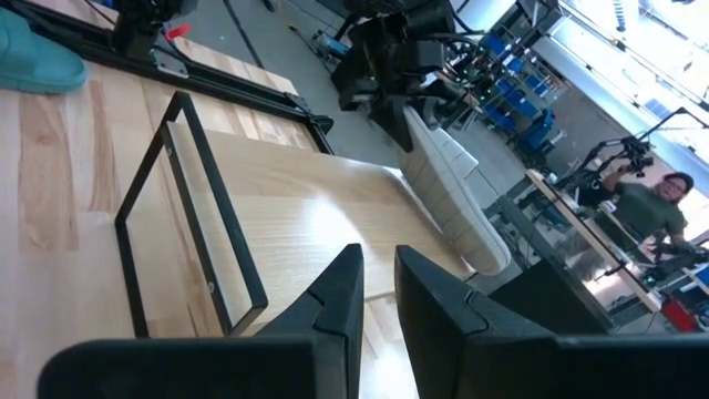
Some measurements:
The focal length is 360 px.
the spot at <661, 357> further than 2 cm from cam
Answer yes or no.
Yes
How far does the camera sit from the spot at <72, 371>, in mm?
Around 34 mm.
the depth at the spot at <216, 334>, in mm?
It's 377 mm away.
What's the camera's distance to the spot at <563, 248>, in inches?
Roughly 107.7 in.
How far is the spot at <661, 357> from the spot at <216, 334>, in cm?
roughly 40.4 cm
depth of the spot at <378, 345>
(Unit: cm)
Roughly 51.2 cm.
